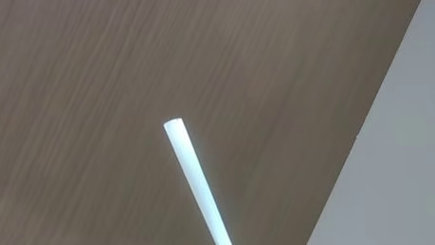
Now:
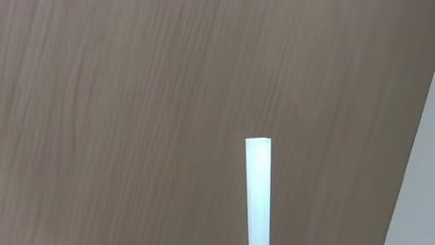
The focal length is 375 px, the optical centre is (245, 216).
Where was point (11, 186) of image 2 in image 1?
out of view
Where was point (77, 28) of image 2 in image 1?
out of view
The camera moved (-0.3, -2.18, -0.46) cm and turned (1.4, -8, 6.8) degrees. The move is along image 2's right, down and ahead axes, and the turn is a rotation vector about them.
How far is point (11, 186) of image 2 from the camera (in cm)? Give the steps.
Match in image 1: out of view, so can't triangulate
Estimated depth ≈ 24.9 cm
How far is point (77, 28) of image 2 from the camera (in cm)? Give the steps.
Match in image 1: out of view, so can't triangulate
Estimated depth ≈ 25.6 cm
